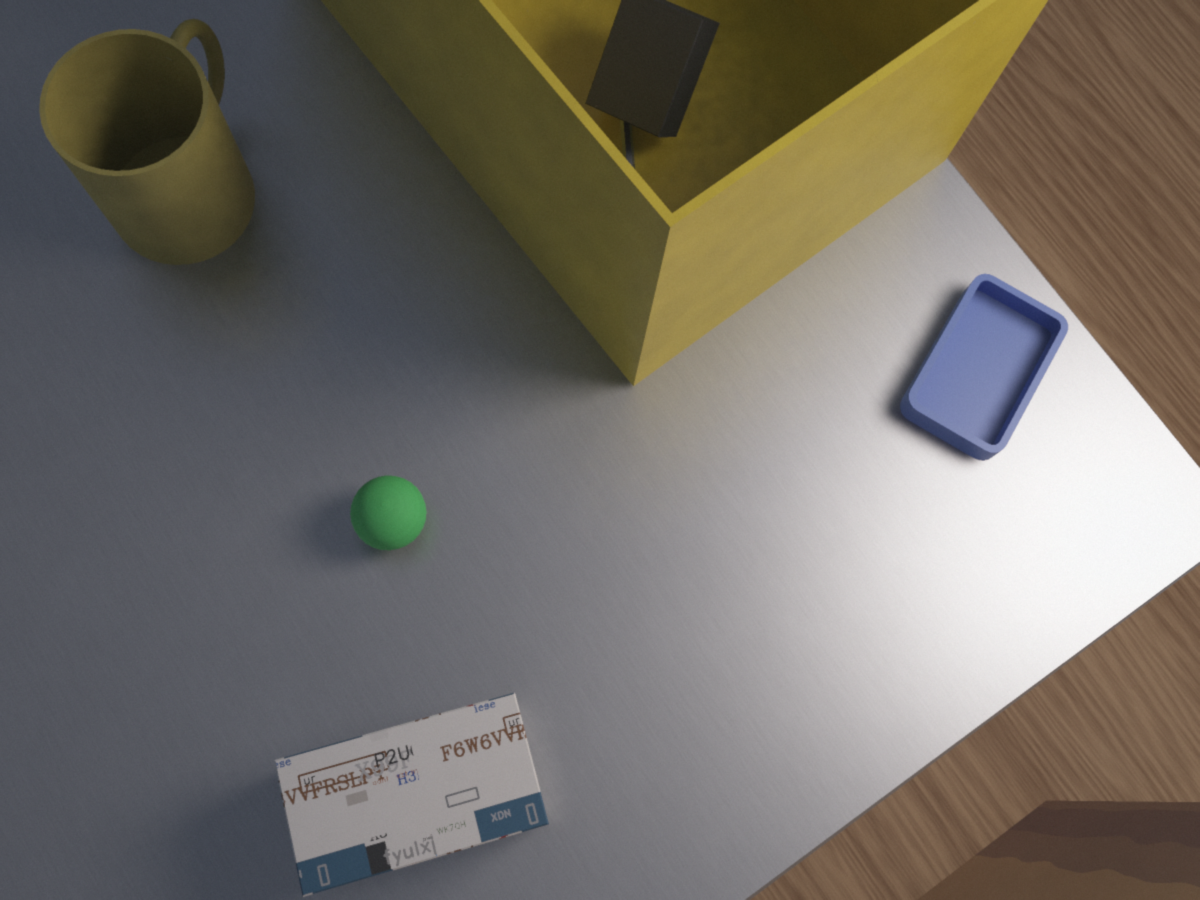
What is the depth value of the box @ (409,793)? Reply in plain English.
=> Relative to the camera, the box @ (409,793) sits at a depth of 61.7 cm.
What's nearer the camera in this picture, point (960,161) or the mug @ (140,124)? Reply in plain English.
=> Between the mug @ (140,124) and point (960,161), the nearer to the camera turns out to be the mug @ (140,124).
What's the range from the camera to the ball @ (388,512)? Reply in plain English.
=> The ball @ (388,512) is at a depth of 68.3 cm.
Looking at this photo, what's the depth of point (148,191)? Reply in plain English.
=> Point (148,191) lies at roughly 67.2 cm from the camera.
